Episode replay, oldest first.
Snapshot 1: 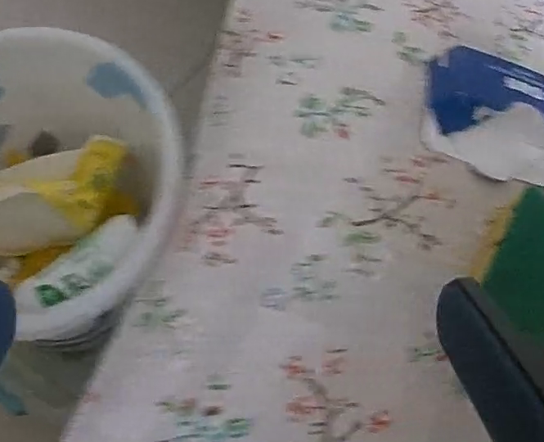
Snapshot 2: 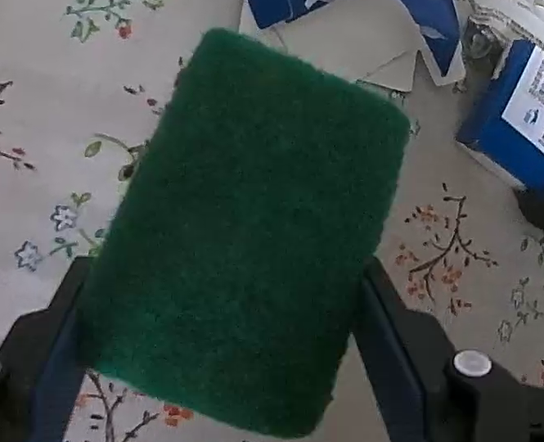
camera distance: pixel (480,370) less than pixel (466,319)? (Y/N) Y
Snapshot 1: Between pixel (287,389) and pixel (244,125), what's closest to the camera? Pixel (287,389)
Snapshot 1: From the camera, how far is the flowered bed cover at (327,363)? Approx. 0.212 meters
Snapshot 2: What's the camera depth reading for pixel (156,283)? Approx. 0.100 meters
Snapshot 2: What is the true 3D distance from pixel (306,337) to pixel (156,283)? Approx. 0.033 meters
